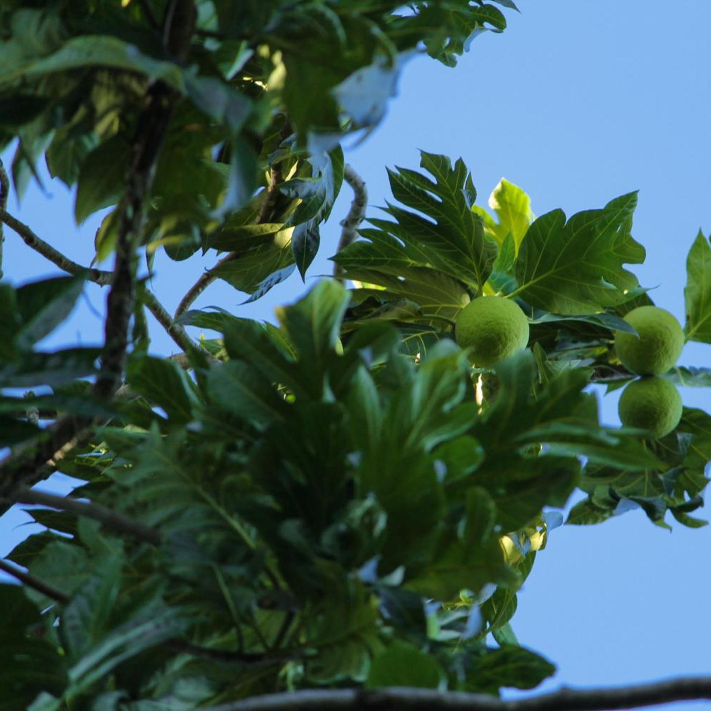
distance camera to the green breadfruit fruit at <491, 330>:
307 cm
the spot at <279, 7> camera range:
220 cm
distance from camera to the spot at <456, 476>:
227 cm
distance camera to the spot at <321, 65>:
221 cm
